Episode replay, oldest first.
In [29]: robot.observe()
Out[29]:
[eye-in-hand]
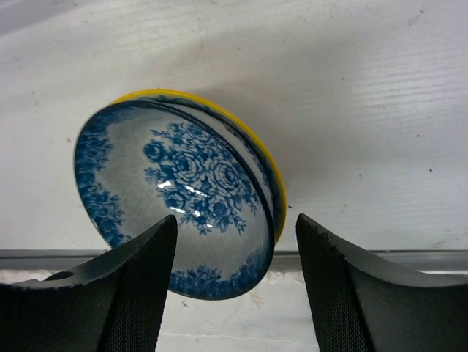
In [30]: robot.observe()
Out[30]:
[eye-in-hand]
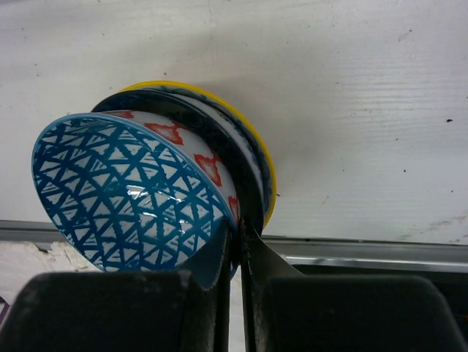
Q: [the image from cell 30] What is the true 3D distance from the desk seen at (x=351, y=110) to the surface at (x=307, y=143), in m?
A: 0.035 meters
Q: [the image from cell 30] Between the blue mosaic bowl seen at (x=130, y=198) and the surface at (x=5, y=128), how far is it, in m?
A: 0.165 meters
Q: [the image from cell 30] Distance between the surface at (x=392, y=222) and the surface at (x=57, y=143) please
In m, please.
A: 0.227 meters
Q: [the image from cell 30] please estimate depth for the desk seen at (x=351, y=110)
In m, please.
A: 0.185 meters
